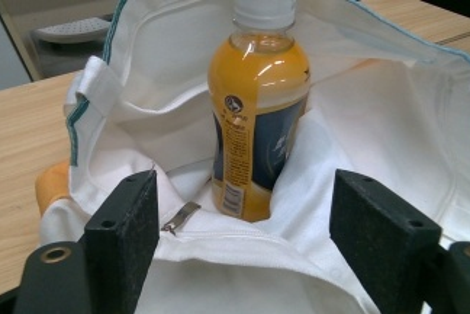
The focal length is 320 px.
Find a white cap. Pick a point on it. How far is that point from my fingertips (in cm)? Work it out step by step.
Where the fingertips would meet: pixel (239, 195), depth ≈ 11.4 cm
White cap: pixel (279, 16), depth ≈ 15.1 cm
Forward = object depth - fingertip depth = 15.1 - 11.4 = 3.7 cm
Right of the fingertips ≈ 2.3 cm
Down from the fingertips ≈ -8.3 cm
Straight-line distance = sqrt(forward^2 + right^2 + down^2) = sqrt(3.7^2 + 2.3^2 + (-8.3)^2) = 9.4 cm
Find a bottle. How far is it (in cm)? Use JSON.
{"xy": [260, 67], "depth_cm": 16.5}
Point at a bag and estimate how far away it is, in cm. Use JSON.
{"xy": [253, 287], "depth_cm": 17.9}
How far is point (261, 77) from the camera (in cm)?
16.6
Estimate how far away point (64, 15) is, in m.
1.222
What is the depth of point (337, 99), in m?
0.285
